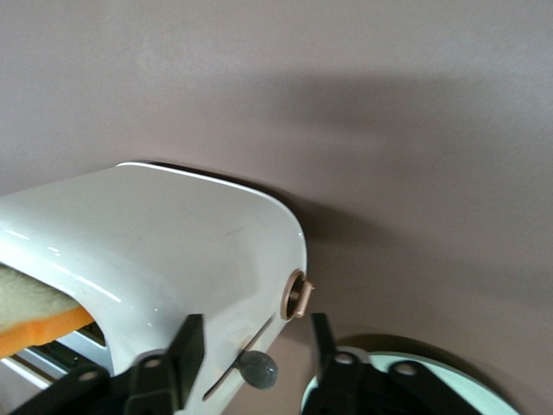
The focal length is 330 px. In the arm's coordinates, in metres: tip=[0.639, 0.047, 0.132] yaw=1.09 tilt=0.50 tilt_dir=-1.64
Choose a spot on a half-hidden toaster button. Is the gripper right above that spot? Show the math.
Half-hidden toaster button: pixel (258, 369)
Going straight down, the gripper lands at: (344, 224)
Offset right in the picture: about -0.011 m
Offset up in the picture: about -0.046 m
Picture right, in the arm's axes = (cos(yaw), sin(yaw)) = (cos(1.09), sin(1.09)) = (0.462, 0.887)
Picture up, in the arm's axes = (-sin(yaw), cos(yaw)) = (-0.887, 0.462)
Move = offset right * picture right + offset up * picture up = -0.011 * (0.462, 0.887) + (-0.046) * (-0.887, 0.462) = (0.036, -0.031) m
Goal = tip + move = (0.639, 0.047) + (0.036, -0.031) = (0.675, 0.016) m
Length of the move = sqrt(0.036^2 + (-0.031)^2) = 0.048 m
Lined up (within 0.02 m)? 0.048 >= 0.02, so no
